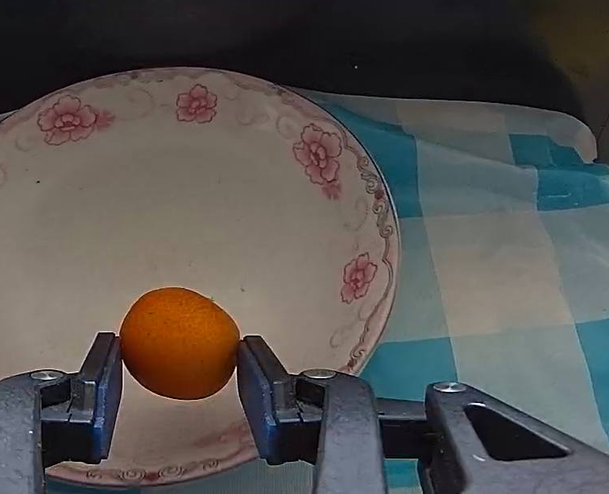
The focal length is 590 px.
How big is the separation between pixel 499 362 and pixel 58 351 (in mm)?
165

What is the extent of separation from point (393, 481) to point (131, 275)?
12.5 cm

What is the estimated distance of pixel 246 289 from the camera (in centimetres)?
22.4

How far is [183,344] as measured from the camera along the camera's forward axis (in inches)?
5.27

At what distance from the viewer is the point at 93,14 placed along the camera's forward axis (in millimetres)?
234

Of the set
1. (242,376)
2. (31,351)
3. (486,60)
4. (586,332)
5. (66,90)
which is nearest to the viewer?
(242,376)

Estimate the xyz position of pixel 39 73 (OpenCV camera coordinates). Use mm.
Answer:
(-124, -83, 256)

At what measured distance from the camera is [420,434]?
95 mm

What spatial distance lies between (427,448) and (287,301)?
0.129 m

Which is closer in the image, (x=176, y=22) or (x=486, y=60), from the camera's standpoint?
(x=176, y=22)

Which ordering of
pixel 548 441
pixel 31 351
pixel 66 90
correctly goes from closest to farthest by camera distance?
pixel 548 441
pixel 31 351
pixel 66 90

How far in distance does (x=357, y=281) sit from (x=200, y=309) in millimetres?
82

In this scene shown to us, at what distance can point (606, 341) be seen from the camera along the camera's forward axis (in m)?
0.225

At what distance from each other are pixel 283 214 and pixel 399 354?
2.86 inches

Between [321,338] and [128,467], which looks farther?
[321,338]

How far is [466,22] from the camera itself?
253mm

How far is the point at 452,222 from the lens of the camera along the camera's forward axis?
254 millimetres

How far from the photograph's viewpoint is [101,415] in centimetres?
9.6

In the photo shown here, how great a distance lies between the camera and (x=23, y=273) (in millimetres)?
220

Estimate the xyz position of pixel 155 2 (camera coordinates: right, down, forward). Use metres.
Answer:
(-0.060, -0.104, 0.233)

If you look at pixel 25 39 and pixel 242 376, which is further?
pixel 25 39

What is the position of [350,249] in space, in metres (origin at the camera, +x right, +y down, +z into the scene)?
(0.017, 0.001, 0.221)

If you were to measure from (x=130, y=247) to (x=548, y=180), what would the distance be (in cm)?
19.1
